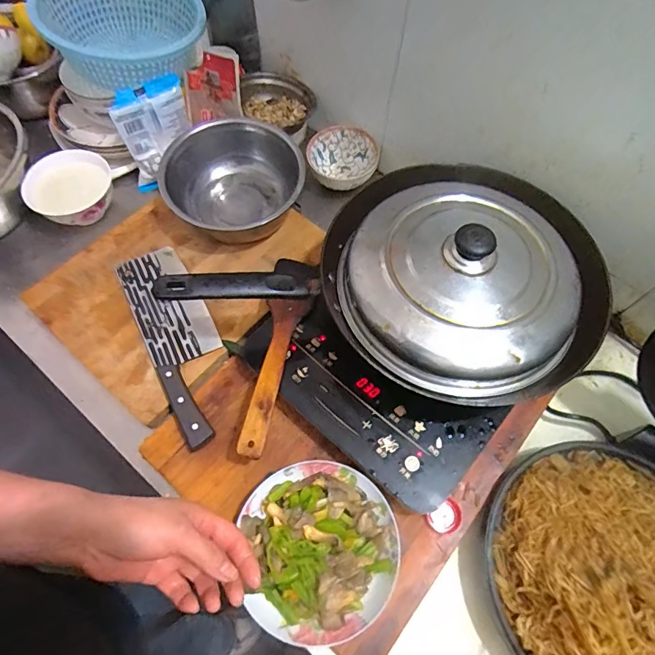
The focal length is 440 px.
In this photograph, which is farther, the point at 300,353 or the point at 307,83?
the point at 307,83

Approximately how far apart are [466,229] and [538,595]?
386mm

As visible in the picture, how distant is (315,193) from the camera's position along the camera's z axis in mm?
724

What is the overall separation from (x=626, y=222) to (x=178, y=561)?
61.7 cm

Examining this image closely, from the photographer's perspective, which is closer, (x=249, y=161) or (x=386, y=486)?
(x=386, y=486)

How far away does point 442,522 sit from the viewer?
20.05 inches

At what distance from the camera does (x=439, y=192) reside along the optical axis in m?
0.532

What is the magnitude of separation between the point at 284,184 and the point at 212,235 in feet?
0.469

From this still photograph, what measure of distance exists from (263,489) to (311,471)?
58mm

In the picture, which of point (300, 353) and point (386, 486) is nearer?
point (386, 486)

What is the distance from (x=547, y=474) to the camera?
0.520 metres

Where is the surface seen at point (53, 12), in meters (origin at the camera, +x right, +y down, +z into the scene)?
(-0.404, -0.465, 0.654)

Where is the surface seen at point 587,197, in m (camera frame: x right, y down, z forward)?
(0.323, -0.161, 0.550)

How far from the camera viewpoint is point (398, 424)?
20.27 inches

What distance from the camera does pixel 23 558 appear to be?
12.07 inches

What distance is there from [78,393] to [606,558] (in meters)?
0.653

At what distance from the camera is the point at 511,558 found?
488mm

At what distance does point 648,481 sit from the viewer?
1.710 feet

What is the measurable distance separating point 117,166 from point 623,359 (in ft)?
2.841

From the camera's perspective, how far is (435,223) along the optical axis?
0.497 meters

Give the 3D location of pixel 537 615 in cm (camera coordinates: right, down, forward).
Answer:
(21.7, 29.7, 45.8)

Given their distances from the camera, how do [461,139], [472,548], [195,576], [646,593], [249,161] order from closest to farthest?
[195,576]
[646,593]
[472,548]
[461,139]
[249,161]

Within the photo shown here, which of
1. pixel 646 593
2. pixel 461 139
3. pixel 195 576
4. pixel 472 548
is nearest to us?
pixel 195 576
